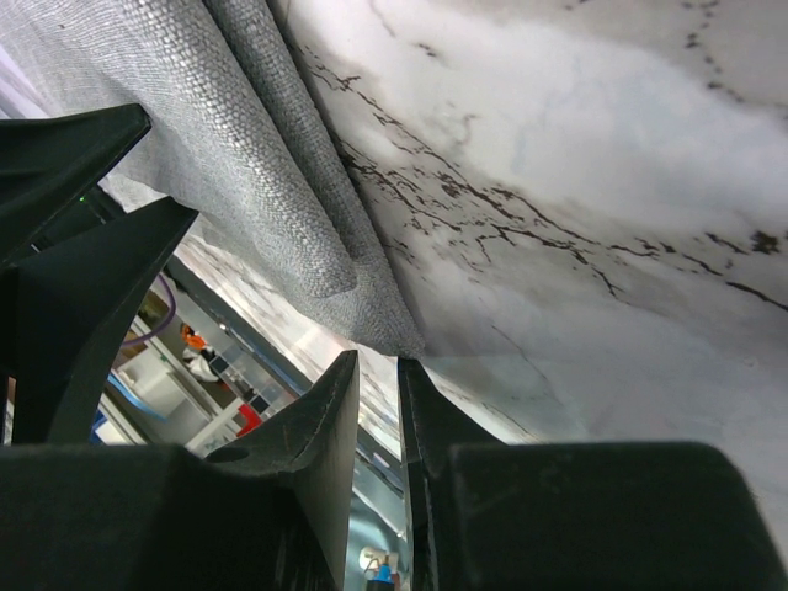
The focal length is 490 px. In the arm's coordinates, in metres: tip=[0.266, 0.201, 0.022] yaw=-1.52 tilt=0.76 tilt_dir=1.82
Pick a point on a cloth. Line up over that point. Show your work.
Cloth: at (239, 147)
Where the gripper would land: (398, 341)
Offset right in the picture ≈ -0.025 m
Offset up in the picture ≈ 0.073 m
Picture right, in the arm's axes = (cos(yaw), sin(yaw)) = (cos(-1.52), sin(-1.52)) = (0.051, -0.999)
Picture up, in the arm's axes = (-sin(yaw), cos(yaw)) = (0.999, 0.051)
Move = offset right × picture right + offset up × picture up = -0.025 × (0.051, -0.999) + 0.073 × (0.999, 0.051) = (0.072, 0.029) m
Target = tip + move = (0.266, 0.201) + (0.072, 0.029) = (0.338, 0.230) m
Length of the move = √(0.072² + 0.029²) = 0.078 m
Lined up already (within 0.02 m)? 0.078 ≥ 0.02, so no
